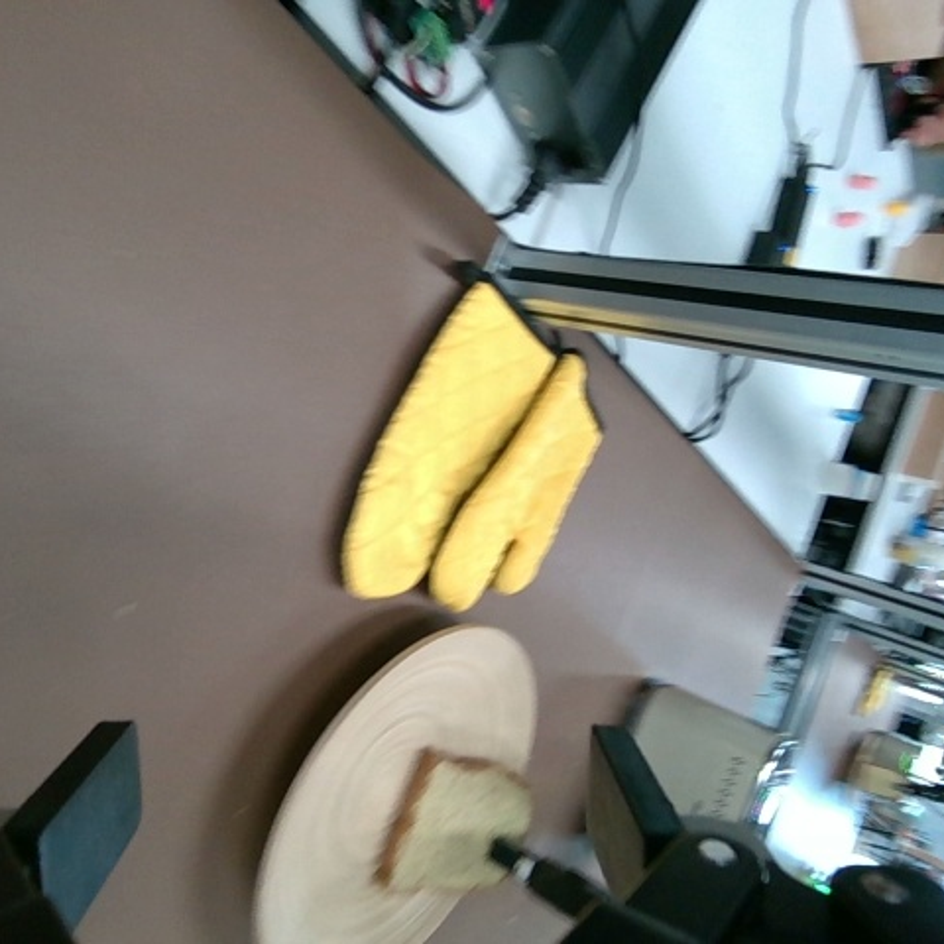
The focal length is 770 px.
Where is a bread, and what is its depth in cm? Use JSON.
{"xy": [465, 801], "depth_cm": 64.3}
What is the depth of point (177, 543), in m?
0.41
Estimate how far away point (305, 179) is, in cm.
41.4
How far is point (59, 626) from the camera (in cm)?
37.6
